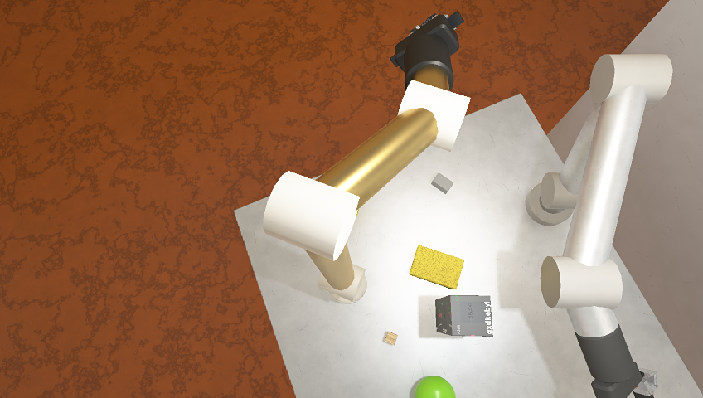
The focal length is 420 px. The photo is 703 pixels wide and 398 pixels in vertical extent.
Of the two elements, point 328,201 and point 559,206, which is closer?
point 328,201

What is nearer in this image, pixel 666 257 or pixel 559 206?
pixel 559 206

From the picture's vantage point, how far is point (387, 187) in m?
0.988

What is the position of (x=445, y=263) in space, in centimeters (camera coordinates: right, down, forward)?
(20.5, 14.0, 90.7)

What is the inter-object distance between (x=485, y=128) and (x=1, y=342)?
2267 millimetres

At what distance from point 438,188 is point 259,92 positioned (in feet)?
4.804

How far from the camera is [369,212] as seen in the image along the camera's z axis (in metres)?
0.974

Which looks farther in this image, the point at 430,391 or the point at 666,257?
the point at 666,257

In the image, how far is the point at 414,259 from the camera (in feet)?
3.003

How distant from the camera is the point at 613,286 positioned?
55.7cm

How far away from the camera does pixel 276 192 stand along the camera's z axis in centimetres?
37.4

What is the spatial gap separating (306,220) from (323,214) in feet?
0.054

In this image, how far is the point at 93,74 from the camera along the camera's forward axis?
2.259 metres

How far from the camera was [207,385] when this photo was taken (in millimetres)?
1784

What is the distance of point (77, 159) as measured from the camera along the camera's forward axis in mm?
2124

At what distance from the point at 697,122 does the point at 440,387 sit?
2.741ft

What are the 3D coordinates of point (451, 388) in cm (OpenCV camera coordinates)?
(19.5, 36.9, 81.1)
